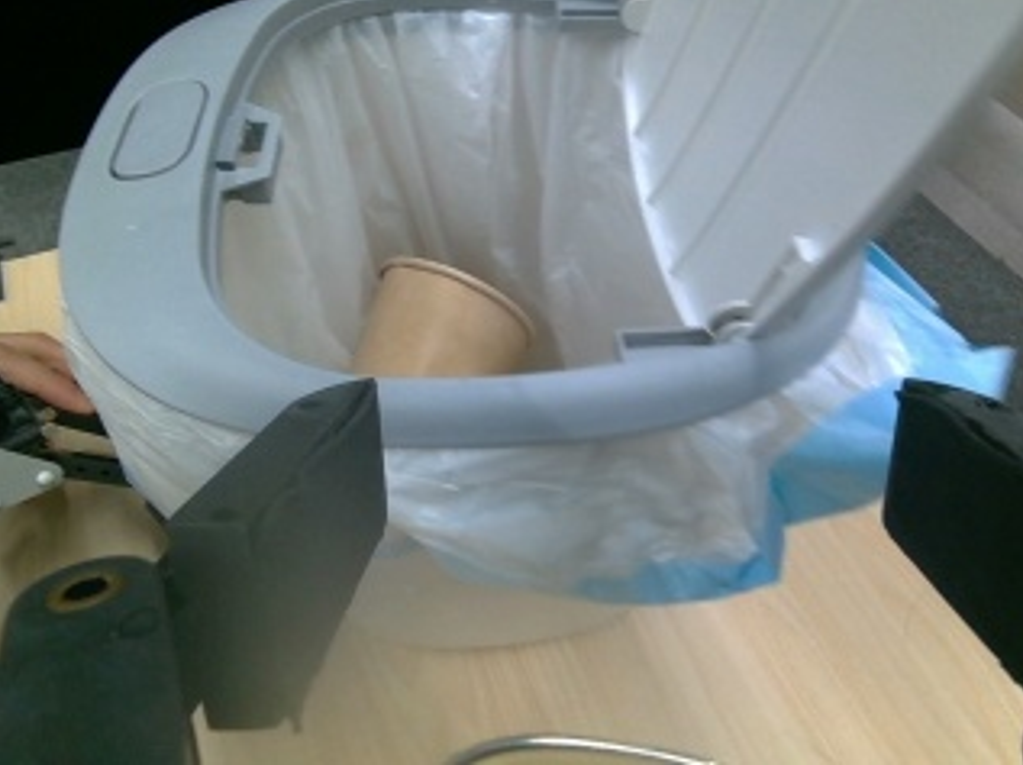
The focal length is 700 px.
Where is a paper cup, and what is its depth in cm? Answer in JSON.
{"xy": [446, 330], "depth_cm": 28.9}
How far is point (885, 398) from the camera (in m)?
0.154
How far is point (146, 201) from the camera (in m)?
0.171
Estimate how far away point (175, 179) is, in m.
0.176
